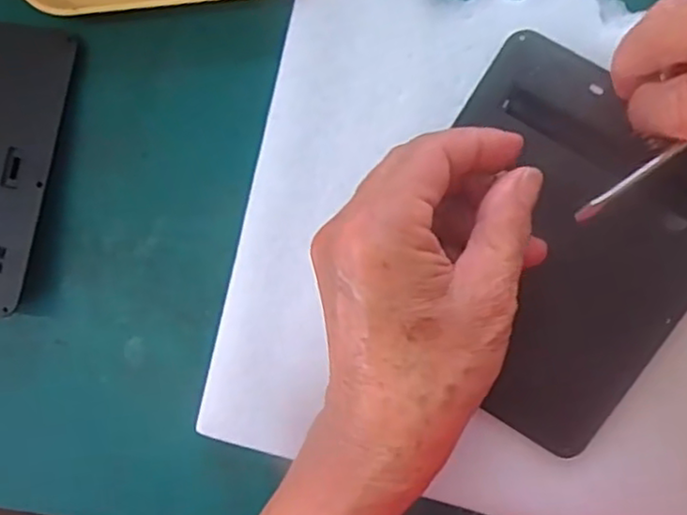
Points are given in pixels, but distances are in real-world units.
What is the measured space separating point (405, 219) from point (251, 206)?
9.6 cm

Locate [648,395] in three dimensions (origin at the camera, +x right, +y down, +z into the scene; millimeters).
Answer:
(125, 58, 293)

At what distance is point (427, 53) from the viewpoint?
295mm

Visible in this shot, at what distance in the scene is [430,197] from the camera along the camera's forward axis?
8.96 inches

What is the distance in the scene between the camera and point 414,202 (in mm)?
219

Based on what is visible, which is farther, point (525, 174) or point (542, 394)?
point (542, 394)

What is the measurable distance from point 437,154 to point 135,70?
155 millimetres

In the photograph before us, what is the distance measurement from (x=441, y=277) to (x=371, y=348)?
3.2 cm

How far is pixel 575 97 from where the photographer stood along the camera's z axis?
27.5 cm

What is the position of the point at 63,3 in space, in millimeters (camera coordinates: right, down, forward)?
(-128, -117, 304)

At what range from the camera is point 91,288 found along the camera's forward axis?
30.3 centimetres

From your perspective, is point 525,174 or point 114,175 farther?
point 114,175

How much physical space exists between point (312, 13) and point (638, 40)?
0.429 feet

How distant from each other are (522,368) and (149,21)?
0.737ft

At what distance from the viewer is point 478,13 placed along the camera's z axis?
11.62 inches

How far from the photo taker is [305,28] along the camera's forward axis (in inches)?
11.67

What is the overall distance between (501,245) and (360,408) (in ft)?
0.241

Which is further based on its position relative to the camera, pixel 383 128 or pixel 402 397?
pixel 383 128

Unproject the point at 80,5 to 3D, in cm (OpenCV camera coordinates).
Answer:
(-12.1, -11.6, 30.4)

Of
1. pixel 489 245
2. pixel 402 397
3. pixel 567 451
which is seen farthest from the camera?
pixel 567 451

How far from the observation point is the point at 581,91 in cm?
27.4

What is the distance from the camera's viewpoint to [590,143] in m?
0.276

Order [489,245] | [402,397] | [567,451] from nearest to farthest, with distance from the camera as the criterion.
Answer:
[402,397]
[489,245]
[567,451]
